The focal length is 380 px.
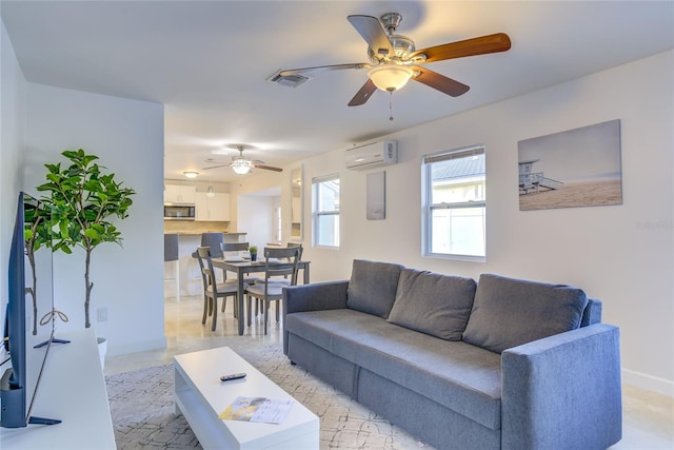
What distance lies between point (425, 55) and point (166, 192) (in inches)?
314

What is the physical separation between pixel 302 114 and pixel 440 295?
244 centimetres

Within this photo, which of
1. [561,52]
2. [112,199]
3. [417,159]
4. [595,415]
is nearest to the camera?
[595,415]

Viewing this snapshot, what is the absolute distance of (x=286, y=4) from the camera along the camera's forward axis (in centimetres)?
205

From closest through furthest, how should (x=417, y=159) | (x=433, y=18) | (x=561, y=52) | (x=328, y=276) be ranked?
(x=433, y=18) < (x=561, y=52) < (x=417, y=159) < (x=328, y=276)

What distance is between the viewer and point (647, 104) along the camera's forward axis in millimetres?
2727

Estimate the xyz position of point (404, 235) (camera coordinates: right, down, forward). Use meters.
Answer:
(0.83, 0.13, 4.69)

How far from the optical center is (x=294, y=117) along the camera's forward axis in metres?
4.18

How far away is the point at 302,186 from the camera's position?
6.68 metres

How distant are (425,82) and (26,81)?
3.20 metres

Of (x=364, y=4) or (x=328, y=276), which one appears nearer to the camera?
(x=364, y=4)

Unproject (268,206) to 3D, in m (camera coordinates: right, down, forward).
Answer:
(-1.73, -0.48, 9.63)

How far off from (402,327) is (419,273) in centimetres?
44

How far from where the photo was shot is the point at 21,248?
1.24 metres

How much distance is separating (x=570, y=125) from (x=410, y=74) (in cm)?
174

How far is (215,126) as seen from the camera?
452cm

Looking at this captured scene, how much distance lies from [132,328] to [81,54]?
7.79ft

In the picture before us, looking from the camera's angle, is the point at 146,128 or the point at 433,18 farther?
the point at 146,128

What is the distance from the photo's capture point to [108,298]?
3.54 meters

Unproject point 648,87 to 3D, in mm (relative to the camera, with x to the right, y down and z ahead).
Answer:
(2203, -969, 2721)

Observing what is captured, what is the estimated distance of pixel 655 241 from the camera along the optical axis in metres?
2.68

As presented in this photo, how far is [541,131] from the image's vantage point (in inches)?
131

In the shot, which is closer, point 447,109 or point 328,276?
point 447,109
